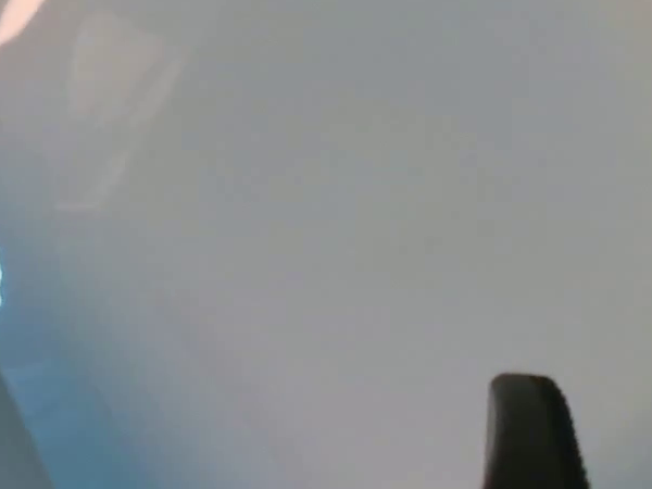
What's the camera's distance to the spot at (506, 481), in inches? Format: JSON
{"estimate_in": 3.9}

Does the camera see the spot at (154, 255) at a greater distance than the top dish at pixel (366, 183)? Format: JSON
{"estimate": true}

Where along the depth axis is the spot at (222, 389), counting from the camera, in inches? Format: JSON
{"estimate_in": 11.5}

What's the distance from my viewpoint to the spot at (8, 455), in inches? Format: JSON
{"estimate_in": 13.1}

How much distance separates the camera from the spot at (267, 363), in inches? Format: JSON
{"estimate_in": 11.1}

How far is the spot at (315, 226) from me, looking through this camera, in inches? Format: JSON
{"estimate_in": 10.6}

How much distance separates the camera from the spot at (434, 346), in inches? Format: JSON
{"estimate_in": 9.8}

